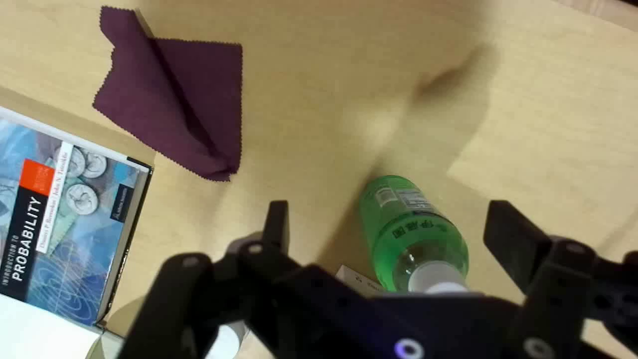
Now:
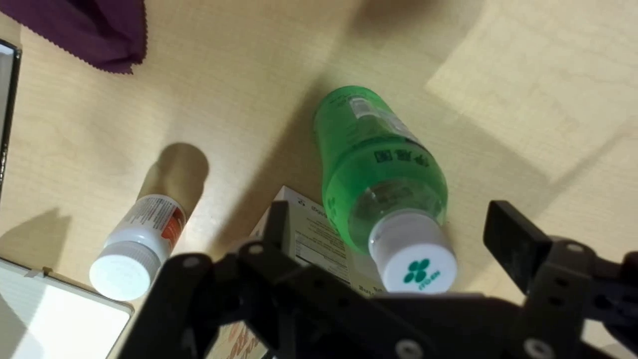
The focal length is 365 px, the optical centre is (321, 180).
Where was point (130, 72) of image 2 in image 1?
[228, 179]
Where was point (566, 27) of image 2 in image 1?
[566, 127]
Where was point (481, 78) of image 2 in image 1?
[502, 170]
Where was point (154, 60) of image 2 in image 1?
[245, 170]
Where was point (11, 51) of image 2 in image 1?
[147, 169]
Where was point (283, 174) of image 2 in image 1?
[341, 255]
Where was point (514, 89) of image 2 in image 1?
[531, 177]
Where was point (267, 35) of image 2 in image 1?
[328, 148]
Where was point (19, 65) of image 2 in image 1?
[150, 178]
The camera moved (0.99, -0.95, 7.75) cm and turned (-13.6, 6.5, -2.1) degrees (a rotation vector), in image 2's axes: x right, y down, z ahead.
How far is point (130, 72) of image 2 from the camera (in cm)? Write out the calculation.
In image 1: (228, 179)
Lens distortion: small
Corrected for the turn = (228, 179) rotated by (13.6, -6.5, 2.1) degrees = (180, 84)
Parallax in x = 180 - 130 = 50 px
Pixels from centre = 180 - 321 = -141 px
Depth = (focal length * move right - pixels from centre * move ahead) / parallax = (365 * 0.99 - (-141) * 7.75) / 50 = (361.35 - (-1092.75)) / 50 = 1454.1 / 50 = 29.1 cm
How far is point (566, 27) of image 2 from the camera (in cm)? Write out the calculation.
In image 1: (566, 127)
Lens distortion: small
Corrected for the turn = (566, 127) rotated by (13.6, -6.5, 2.1) degrees = (526, 49)
Parallax in x = 526 - 566 = -40 px
Pixels from centre = 526 - 321 = 205 px
Depth = (focal length * move right - pixels from centre * move ahead) / parallax = (365 * 0.99 - 205 * 7.75) / (-40) = (361.35 - 1588.75) / (-40) = -1227.4 / (-40) = 30.7 cm
